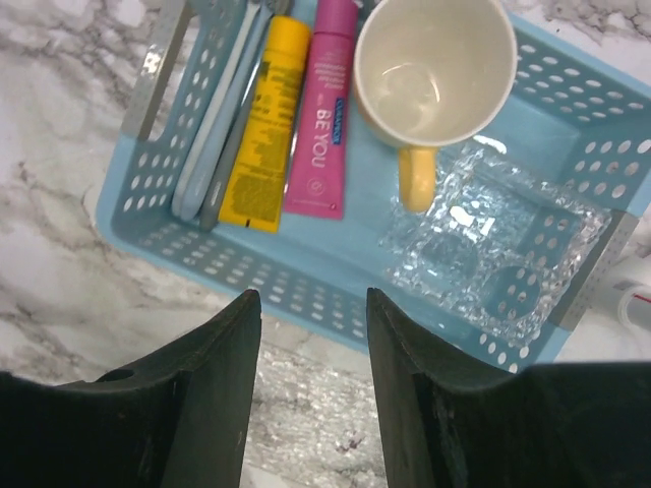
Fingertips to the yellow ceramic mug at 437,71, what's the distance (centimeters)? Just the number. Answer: 20.1
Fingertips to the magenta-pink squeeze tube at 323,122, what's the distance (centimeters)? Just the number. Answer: 16.7
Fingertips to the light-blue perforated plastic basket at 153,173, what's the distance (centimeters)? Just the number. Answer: 17.0
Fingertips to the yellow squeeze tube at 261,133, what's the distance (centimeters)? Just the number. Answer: 16.9
